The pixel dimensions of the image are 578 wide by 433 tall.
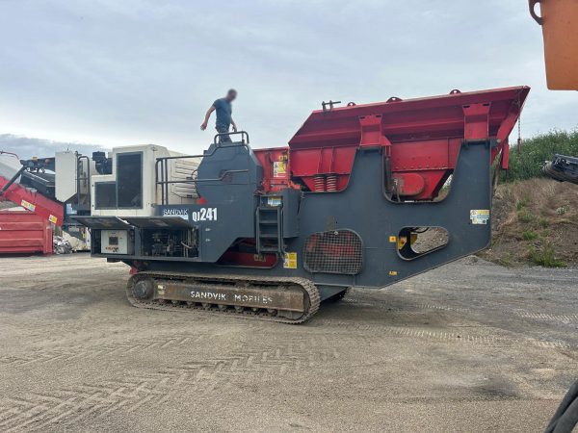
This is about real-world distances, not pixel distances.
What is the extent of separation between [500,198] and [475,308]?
10.7 m

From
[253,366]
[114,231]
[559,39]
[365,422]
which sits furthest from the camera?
[114,231]

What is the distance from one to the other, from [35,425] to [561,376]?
180 inches

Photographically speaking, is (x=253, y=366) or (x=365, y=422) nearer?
(x=365, y=422)

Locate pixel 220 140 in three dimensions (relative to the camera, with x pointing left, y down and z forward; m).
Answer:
(1.08, -1.19, 6.74)

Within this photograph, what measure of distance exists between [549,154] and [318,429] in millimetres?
19387

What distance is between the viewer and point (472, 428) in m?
3.10

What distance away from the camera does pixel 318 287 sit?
6469mm

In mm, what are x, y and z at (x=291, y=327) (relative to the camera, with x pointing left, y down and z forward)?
(-33, 1529, 5887)

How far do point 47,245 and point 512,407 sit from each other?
1799cm

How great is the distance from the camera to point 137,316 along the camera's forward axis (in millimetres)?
6535

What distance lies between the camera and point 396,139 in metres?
6.36

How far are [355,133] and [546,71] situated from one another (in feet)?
15.5

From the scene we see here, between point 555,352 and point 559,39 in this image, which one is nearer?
point 559,39

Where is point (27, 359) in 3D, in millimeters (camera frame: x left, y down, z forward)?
(2788, 1525, 4566)

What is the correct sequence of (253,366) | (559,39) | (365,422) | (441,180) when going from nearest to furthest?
(559,39), (365,422), (253,366), (441,180)

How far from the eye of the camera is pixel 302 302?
598 centimetres

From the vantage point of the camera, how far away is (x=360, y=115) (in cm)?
623

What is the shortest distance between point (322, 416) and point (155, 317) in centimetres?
390

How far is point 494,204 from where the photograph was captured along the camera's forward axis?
1617cm

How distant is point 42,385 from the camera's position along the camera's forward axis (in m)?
3.87

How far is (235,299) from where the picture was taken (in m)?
6.39

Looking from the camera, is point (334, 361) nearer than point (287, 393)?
No
